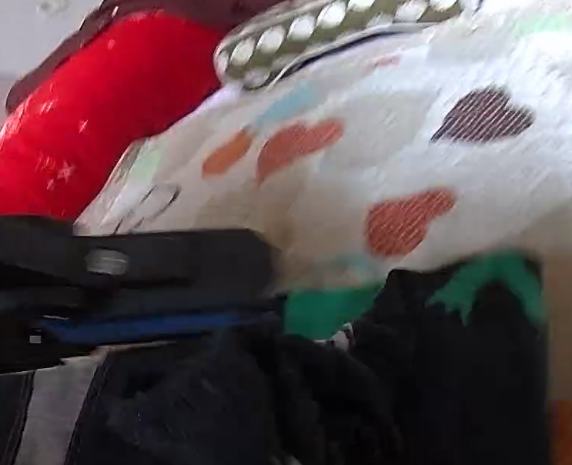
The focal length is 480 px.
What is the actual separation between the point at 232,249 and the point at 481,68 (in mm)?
339

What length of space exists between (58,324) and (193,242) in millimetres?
40

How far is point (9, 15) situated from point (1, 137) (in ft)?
4.979

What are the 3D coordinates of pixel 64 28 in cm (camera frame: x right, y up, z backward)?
(-101.8, 102.9, -193.6)

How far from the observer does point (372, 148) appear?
1.123 ft

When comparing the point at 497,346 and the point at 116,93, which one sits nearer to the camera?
the point at 497,346

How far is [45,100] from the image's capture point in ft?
2.266

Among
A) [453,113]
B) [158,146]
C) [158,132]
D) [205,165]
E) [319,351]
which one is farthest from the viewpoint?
[158,132]

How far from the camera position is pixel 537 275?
143mm

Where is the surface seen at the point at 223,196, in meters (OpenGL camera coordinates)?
(-0.053, 0.032, -0.409)

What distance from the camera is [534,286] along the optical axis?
139mm

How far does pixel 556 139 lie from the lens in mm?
239

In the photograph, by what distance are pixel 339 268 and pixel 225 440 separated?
168 mm

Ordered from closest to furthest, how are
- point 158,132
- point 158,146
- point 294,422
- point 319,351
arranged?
point 294,422 → point 319,351 → point 158,146 → point 158,132

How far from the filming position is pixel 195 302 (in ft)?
0.379

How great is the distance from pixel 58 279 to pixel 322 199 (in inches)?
9.16

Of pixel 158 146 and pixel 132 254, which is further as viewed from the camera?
pixel 158 146

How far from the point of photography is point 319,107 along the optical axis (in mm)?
464

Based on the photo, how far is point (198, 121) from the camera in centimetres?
70.7

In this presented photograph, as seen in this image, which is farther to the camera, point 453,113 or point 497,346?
point 453,113

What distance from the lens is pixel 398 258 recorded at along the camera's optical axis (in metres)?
0.232

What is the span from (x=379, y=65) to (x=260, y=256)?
424mm

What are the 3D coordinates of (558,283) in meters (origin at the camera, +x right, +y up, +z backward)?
(0.107, -0.015, -0.164)
